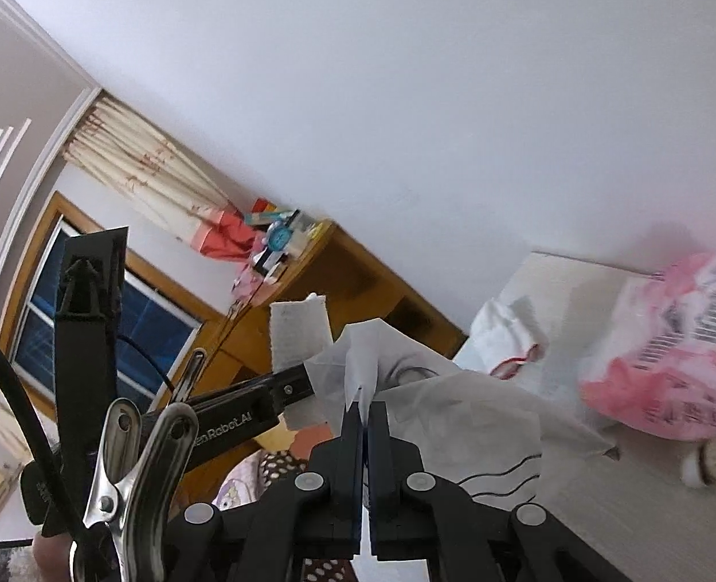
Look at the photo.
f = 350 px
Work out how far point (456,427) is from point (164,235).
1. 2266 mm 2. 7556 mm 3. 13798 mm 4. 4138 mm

1

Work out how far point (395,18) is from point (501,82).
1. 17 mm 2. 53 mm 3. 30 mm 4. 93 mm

4

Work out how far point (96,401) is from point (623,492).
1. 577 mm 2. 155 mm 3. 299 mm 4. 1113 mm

3

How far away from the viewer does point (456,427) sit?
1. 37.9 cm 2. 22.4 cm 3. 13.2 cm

3

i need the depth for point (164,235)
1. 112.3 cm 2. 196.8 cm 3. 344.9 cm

2

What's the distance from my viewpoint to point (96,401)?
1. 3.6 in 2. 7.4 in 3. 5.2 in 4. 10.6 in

1

